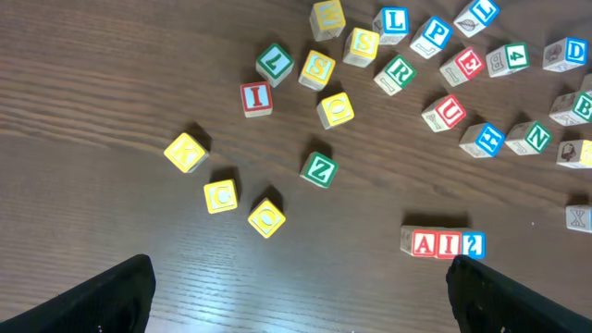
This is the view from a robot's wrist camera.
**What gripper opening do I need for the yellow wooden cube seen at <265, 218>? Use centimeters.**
3.1 centimeters

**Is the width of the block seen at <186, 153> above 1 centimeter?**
yes

